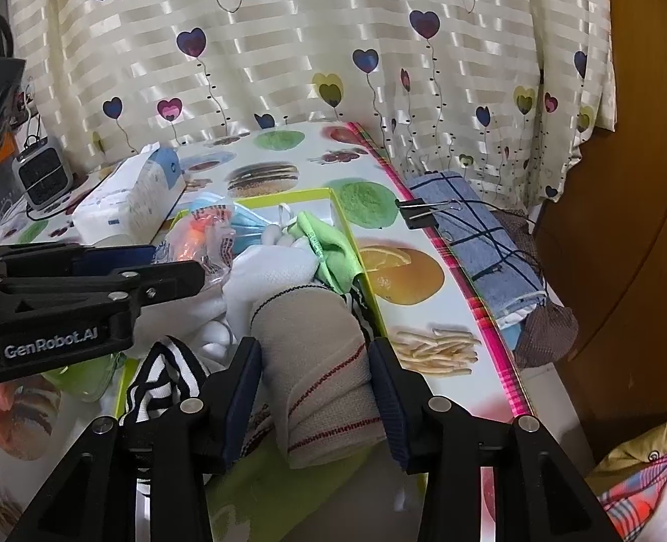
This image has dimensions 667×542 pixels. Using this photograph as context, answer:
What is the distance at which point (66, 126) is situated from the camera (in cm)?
41.4

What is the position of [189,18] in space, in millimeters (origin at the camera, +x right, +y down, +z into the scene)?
(-254, -467, 380)

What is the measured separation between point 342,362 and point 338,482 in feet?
0.188

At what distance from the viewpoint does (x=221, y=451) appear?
0.204ft

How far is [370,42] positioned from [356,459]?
568 millimetres

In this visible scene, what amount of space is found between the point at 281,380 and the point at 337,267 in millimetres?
93

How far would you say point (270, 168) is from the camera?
396 mm

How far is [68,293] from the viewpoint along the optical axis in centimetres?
7.7

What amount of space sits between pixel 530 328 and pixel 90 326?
634 mm

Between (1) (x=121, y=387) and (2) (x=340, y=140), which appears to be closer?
(1) (x=121, y=387)

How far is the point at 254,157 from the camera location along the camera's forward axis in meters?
0.429

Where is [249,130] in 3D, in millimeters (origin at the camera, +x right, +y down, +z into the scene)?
(-164, -280, 554)

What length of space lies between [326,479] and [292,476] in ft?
0.046

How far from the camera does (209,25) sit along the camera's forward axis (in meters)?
0.397

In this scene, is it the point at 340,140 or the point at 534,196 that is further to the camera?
the point at 534,196

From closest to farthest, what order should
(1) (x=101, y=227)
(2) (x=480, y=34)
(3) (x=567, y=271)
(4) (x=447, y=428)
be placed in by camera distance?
(4) (x=447, y=428)
(1) (x=101, y=227)
(2) (x=480, y=34)
(3) (x=567, y=271)

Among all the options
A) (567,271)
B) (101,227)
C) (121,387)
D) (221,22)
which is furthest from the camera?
(567,271)

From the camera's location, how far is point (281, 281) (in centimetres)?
17.1

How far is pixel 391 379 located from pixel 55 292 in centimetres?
11.8

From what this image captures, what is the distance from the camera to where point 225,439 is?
66mm

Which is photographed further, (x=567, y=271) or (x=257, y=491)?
(x=567, y=271)

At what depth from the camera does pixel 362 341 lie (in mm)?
117

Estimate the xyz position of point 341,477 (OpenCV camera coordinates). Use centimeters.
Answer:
(0.5, 8.7, 11.0)
